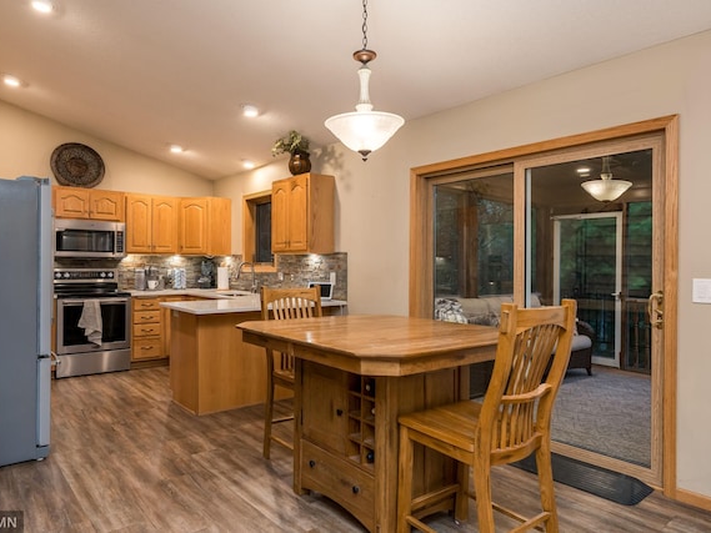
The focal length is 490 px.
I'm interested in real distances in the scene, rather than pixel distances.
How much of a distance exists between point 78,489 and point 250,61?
302cm

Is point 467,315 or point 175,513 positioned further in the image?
point 467,315

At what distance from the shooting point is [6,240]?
2.86 meters

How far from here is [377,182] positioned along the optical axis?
4.45 m

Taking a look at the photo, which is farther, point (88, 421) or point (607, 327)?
point (88, 421)

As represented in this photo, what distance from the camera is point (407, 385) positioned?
216 cm

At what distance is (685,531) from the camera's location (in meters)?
2.34

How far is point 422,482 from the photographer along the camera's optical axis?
7.29 feet

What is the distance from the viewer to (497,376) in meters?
1.70

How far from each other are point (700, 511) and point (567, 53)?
8.44 feet

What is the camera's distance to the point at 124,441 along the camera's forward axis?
3342 millimetres

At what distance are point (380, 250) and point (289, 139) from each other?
5.01 feet

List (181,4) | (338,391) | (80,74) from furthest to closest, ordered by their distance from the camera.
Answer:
(80,74) > (181,4) > (338,391)

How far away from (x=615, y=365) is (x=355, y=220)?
2.54 m

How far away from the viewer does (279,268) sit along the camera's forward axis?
5722 mm

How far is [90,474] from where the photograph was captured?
2.80m

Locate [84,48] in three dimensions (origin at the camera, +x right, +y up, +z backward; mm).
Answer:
(-2183, 1761, -3849)

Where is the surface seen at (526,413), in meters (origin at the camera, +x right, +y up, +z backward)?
(0.67, -0.58, -1.92)

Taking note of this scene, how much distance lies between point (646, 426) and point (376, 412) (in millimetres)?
1798

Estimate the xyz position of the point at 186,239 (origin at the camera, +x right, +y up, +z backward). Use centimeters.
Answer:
(-226, 37, -644)

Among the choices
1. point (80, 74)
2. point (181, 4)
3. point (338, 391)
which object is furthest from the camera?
point (80, 74)

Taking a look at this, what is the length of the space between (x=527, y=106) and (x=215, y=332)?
2938mm

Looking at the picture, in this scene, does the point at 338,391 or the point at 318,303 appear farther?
the point at 318,303
